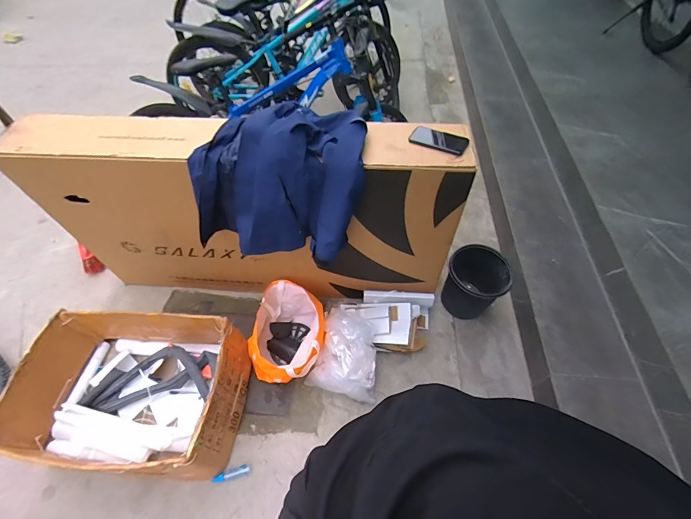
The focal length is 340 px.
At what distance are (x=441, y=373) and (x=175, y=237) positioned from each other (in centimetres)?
112.5

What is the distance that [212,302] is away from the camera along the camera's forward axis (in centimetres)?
157.1

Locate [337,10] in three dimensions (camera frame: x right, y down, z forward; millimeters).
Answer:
(-29, -922, 1280)

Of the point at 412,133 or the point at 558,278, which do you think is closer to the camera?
the point at 412,133

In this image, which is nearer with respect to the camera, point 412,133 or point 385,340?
point 412,133

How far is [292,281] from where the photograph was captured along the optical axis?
1.431m

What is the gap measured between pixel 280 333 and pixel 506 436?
1339mm

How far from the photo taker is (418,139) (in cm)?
98.7

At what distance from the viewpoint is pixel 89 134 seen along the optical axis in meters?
1.029

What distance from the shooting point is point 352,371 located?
3.955ft

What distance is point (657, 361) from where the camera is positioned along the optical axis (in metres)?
1.070

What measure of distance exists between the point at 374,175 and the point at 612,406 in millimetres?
1040

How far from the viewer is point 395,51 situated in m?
2.248

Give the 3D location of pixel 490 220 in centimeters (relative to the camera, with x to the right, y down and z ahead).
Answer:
(74.2, -20.0, 176.2)

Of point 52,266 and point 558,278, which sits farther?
point 52,266

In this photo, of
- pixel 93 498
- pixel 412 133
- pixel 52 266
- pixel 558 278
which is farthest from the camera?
pixel 52 266

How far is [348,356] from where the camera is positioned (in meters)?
1.194

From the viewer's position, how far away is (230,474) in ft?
3.762

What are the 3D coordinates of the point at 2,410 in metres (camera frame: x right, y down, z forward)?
(-1.051, 0.464, 1.059)

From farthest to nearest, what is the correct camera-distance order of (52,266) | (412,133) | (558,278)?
1. (52,266)
2. (558,278)
3. (412,133)

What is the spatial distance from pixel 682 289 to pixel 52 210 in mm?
2149

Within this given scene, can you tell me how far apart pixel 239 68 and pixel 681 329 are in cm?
223.9

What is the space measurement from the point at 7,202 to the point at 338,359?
6.281ft
